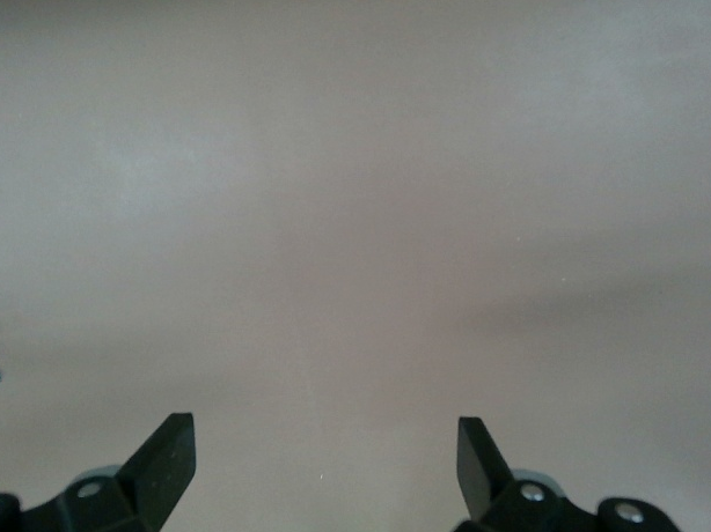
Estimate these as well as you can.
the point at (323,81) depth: 535 mm
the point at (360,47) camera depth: 526 mm
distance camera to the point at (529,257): 565 mm
